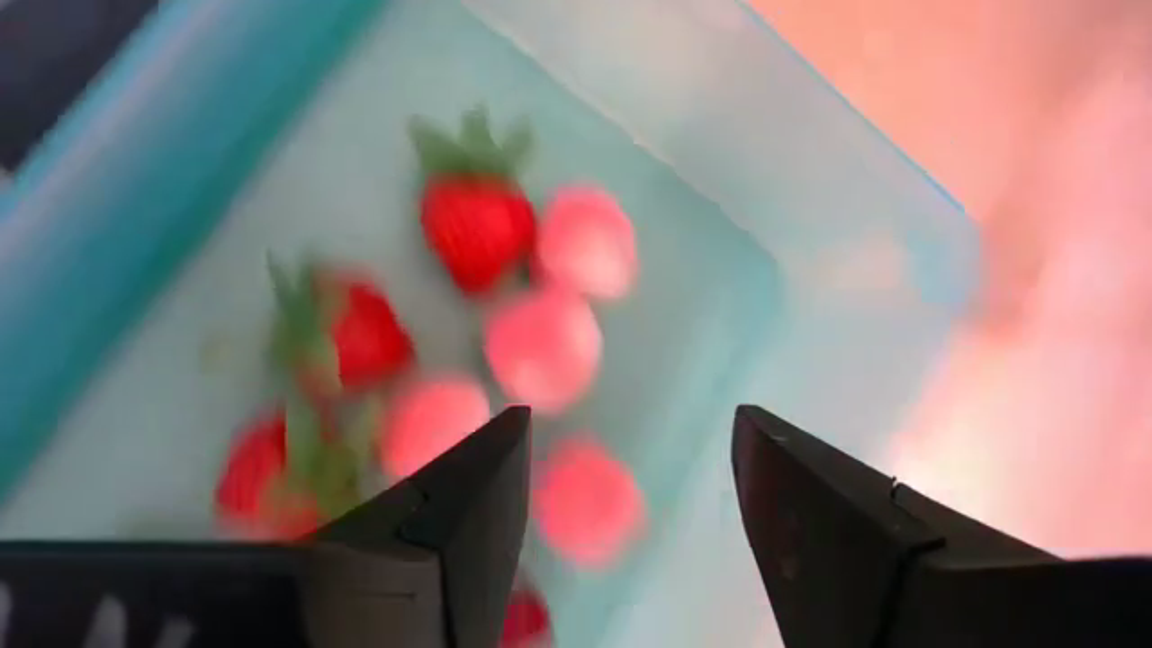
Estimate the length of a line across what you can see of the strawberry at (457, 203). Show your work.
Physical size ≈ 2.8 cm
Edges: (421, 208), (525, 195)
Size in pixels = sqrt((525 - 421)^2 + (208 - 195)^2) = 105 px
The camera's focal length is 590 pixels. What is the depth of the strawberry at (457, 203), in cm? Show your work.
Depth = focal length * physical size / size in pixels = 590 * 2.8 / 105 = 15.7 cm
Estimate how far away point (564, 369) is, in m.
0.165
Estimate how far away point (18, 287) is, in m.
0.106
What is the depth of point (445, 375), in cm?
17.2
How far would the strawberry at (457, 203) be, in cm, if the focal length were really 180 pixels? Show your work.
Depth = focal length * physical size / size in pixels = 180 * 2.8 / 105 = 4.8 cm
